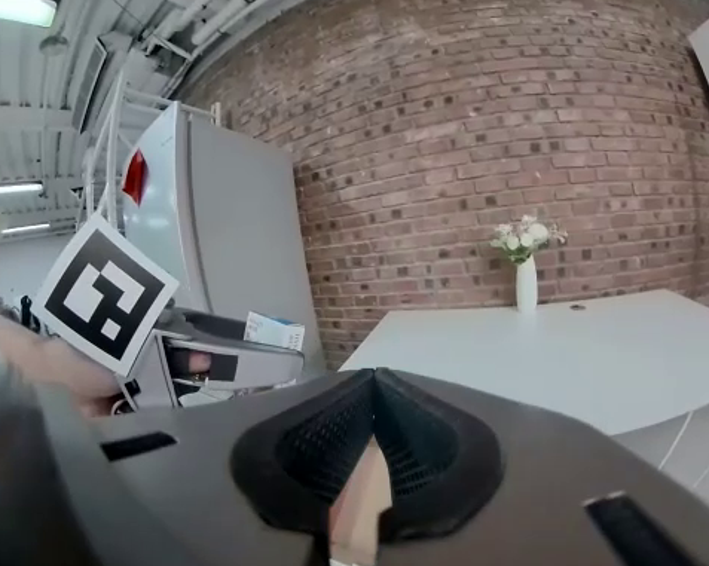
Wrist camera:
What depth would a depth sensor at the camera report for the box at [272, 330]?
7.8 inches

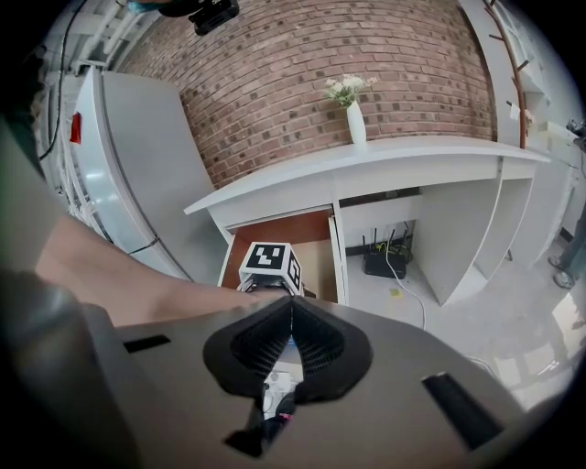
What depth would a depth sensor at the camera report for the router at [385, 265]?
31.4 inches

